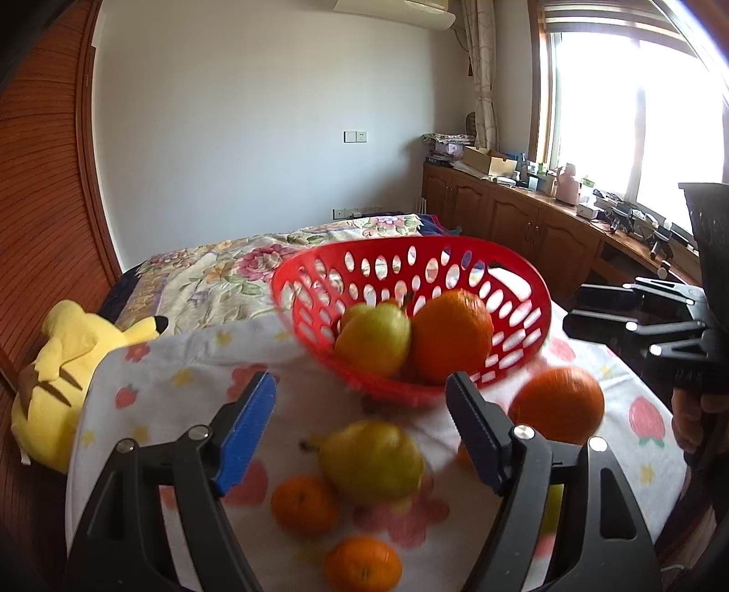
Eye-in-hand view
What's the camera-distance offset of the point at (525, 142) beyond the point at (417, 273)? Use a full sentence.
Depth-wise, the point at (525, 142) exceeds the point at (417, 273) by 1127 mm.
depth from camera for the point at (263, 310)
Use a full sentence.
The distance between the lens and the point at (263, 310) is 795 mm.
how far away is the point at (521, 329) from the camera in this shot
Use a full sentence.
The depth at the point at (521, 329) is 228 mm.
